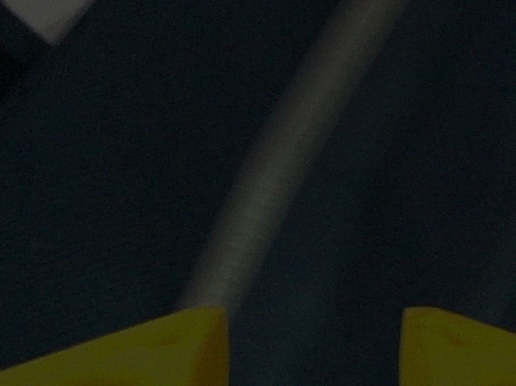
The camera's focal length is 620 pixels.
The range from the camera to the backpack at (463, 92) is 157 mm.
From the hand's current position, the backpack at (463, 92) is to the right.
